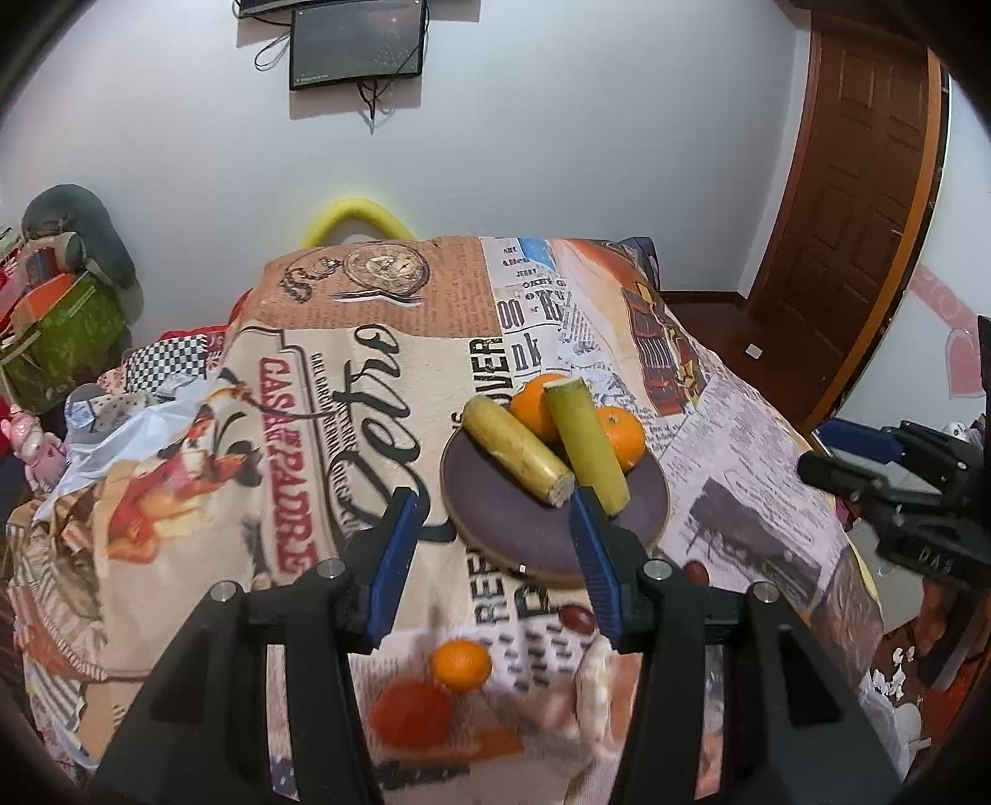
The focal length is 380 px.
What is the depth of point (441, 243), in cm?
61.7
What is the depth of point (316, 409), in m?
0.36
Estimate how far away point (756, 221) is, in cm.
163.7
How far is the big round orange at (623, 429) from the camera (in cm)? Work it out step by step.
Physical size ≈ 5.3 cm
Edges: (613, 406), (638, 460)
Apparent size = √((638 − 613)² + (460 − 406)²) = 60 px
Depth = focal length × physical size ÷ apparent size = 380 × 5.3 ÷ 60 = 33.6 cm
